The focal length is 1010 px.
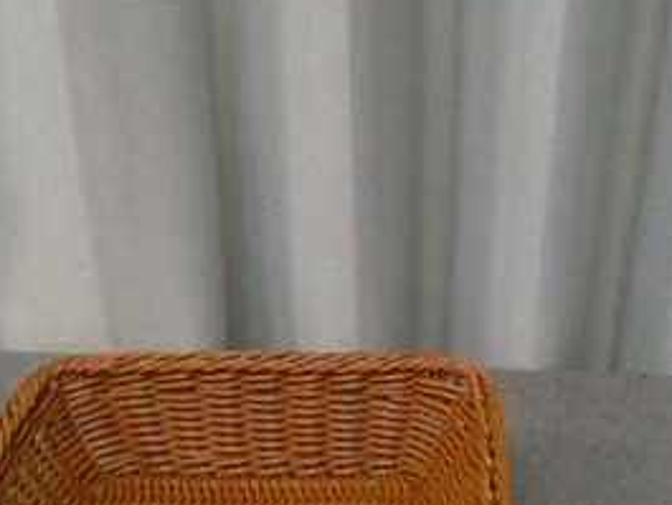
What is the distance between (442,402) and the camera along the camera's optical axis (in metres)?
0.52

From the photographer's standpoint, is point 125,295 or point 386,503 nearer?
point 386,503

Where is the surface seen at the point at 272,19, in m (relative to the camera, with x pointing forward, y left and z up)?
(0.588, 0.035, 0.128)

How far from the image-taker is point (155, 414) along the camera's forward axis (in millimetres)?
538

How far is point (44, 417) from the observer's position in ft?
1.69

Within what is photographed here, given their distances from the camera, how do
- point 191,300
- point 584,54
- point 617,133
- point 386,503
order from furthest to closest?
point 191,300
point 617,133
point 584,54
point 386,503

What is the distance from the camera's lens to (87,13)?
57.0cm

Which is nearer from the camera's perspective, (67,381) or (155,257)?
(67,381)

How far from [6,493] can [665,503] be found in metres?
0.34

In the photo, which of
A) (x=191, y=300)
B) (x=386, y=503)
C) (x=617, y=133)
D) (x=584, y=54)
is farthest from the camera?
(x=191, y=300)

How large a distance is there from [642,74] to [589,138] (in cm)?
4.9

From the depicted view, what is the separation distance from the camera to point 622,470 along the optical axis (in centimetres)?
54.9

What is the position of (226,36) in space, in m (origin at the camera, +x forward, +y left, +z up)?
(0.609, 0.062, 0.123)

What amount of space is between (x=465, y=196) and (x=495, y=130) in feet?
0.17

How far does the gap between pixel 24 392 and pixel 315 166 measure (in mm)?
215

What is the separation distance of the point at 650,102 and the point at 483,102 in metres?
0.10

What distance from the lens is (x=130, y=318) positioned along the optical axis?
0.66 metres

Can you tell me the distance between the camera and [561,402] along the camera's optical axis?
2.024ft

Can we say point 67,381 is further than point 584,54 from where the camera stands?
No

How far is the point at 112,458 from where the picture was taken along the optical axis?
538 mm

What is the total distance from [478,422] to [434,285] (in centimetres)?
21.2

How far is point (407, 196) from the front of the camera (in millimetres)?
647

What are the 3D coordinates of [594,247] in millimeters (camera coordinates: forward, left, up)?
(642, -165, 3)
